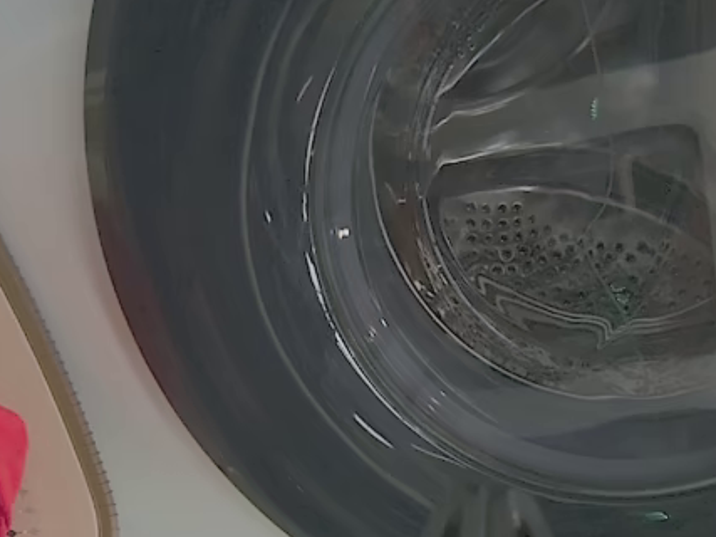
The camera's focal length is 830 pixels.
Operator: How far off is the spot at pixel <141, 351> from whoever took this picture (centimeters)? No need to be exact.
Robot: 41
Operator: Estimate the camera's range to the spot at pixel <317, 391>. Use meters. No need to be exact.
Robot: 0.41
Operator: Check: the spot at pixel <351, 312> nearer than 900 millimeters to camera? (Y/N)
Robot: Y
